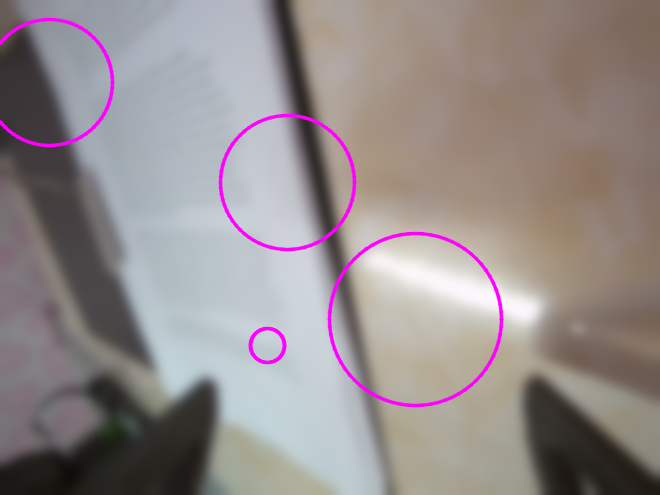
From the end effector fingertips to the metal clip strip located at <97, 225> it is 26.3 centimetres.
